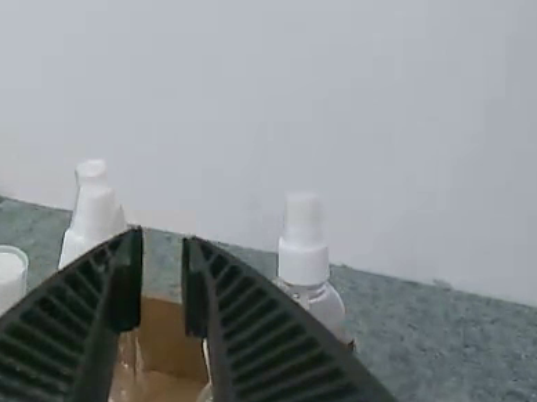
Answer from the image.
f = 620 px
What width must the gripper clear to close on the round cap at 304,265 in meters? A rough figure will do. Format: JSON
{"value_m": 0.02}
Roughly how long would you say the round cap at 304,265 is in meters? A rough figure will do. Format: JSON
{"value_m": 0.04}
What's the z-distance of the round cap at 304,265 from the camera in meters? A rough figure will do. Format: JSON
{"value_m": 0.29}
